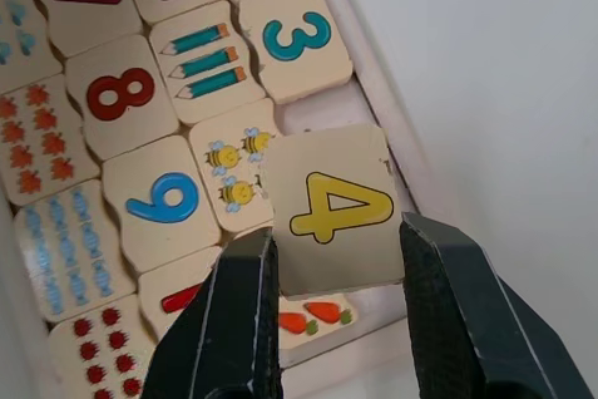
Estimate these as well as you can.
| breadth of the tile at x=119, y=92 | 1.0 in. |
